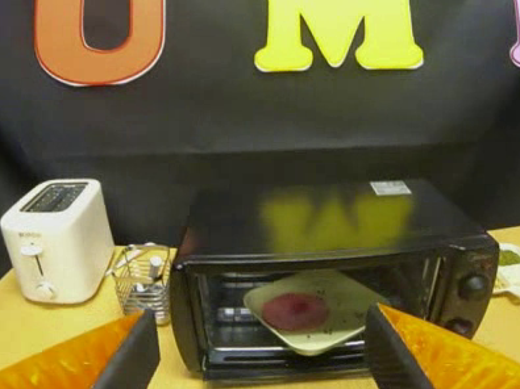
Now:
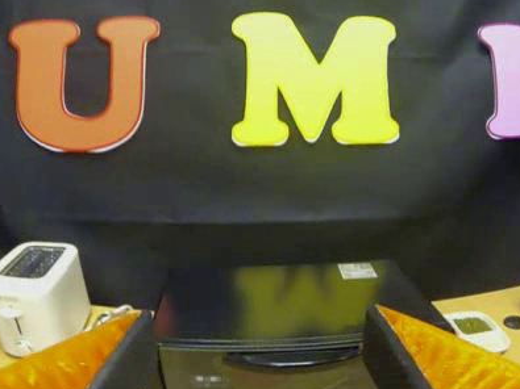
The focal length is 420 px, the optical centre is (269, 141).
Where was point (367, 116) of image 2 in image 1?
[391, 41]
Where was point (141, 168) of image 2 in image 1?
[163, 99]
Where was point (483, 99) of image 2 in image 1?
[506, 27]
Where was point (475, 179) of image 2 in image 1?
[502, 107]
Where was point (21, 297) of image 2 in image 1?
[42, 232]
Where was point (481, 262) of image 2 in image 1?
[510, 192]
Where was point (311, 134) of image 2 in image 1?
[335, 59]
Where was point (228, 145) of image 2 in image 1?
[251, 71]
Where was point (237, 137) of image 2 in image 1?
[260, 63]
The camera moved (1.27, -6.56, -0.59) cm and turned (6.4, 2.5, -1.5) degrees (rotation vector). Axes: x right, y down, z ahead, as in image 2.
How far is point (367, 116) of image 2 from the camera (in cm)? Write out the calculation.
In image 1: (391, 41)
Lens distortion: too large to triangulate
Depth ≈ 79.7 cm
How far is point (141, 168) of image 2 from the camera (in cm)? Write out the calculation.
In image 1: (163, 99)
Lens distortion: too large to triangulate
Depth ≈ 74.6 cm
